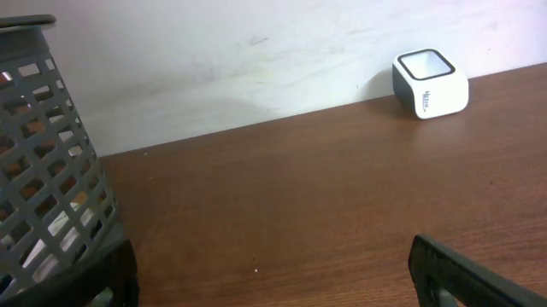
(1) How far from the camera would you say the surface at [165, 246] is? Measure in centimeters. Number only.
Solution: 36.1
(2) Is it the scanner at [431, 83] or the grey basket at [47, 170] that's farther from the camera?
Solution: scanner
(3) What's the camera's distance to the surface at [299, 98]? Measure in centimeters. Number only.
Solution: 61.1
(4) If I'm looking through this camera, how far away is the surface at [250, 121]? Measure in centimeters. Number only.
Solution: 64.0
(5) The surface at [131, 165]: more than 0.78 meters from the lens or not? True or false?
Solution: false
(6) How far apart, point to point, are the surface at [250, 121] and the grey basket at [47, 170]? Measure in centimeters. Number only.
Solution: 41.7
